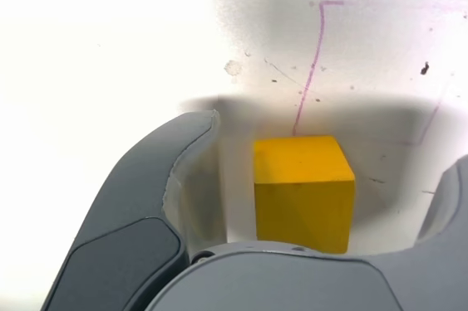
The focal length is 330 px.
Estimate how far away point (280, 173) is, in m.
0.13
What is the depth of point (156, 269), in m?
0.06
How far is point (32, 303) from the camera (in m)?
0.25
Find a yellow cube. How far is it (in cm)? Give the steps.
Location: (302, 201)
Endpoints: (254, 194), (354, 194)
Apparent size = 354 − 254 = 100 px
True size ≈ 3.9 cm
Depth = focal length × true size ÷ apparent size = 330 × 3.9 ÷ 100 = 12.9 cm
